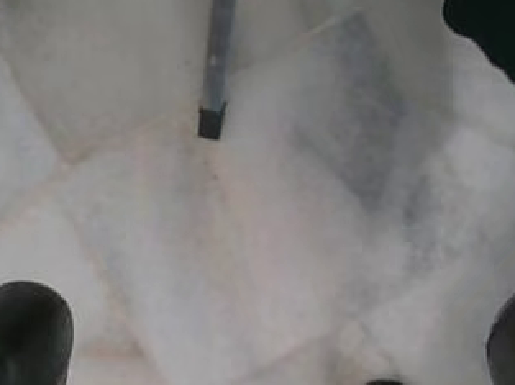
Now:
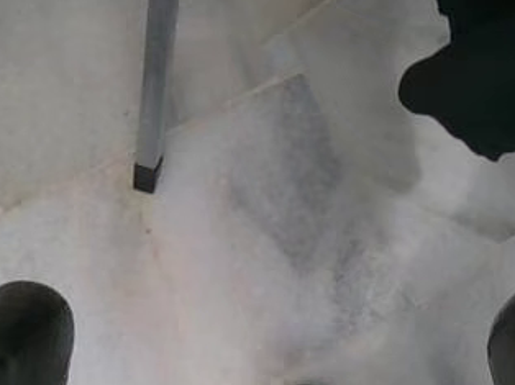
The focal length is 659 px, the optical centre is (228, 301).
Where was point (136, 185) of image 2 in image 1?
[202, 133]
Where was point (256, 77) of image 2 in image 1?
[314, 19]
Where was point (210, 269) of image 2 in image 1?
[279, 213]
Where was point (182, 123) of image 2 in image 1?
[243, 69]
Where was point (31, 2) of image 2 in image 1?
out of view
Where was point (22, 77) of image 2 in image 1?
[83, 34]
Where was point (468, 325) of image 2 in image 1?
out of view
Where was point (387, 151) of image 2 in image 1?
[451, 84]
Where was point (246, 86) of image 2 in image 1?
[305, 28]
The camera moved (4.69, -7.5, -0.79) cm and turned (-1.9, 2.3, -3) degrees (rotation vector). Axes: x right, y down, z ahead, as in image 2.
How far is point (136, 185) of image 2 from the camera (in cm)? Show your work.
Same point in image 1: (202, 133)
Lens distortion: small
Corrected for the turn = (202, 133) rotated by (1.9, -2.3, 3) degrees = (185, 107)
Parallax in y = 107 - 185 = -78 px
Pixels from centre = 107 - 301 = -194 px
Depth = (focal length * move down - pixels from centre * move ahead) / parallax = (659 * (-7.5) - (-194) * (-0.79)) / (-78) = (-4942.5 - 153.26) / (-78) = -5095.76 / (-78) = 65.3 cm
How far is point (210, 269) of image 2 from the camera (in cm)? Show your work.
Same point in image 1: (279, 213)
Lens distortion: small
Corrected for the turn = (279, 213) rotated by (1.9, -2.3, 3) degrees = (258, 193)
Parallax in y = 193 - 269 = -76 px
Pixels from centre = 193 - 301 = -108 px
Depth = (focal length * move down - pixels from centre * move ahead) / parallax = (659 * (-7.5) - (-108) * (-0.79)) / (-76) = (-4942.5 - 85.32) / (-76) = -5027.82 / (-76) = 66.2 cm
